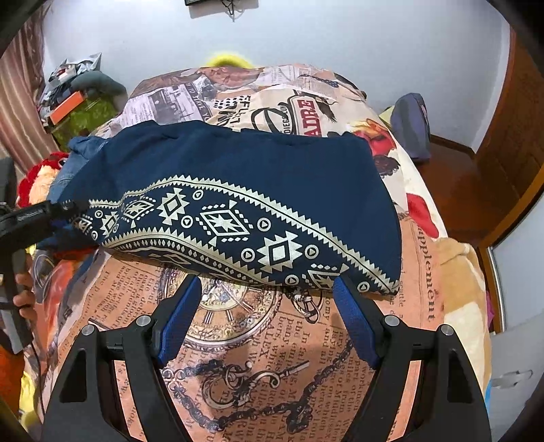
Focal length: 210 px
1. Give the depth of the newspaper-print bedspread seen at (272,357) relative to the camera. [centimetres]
About 15.4 cm from the camera.
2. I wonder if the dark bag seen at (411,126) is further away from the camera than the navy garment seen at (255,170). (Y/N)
Y
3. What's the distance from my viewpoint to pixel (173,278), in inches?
About 8.0 in from the camera.
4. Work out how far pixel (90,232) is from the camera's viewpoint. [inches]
It's roughly 7.8 in from the lens.
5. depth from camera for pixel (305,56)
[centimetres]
94.0 cm, roughly.
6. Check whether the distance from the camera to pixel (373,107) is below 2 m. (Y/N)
Y
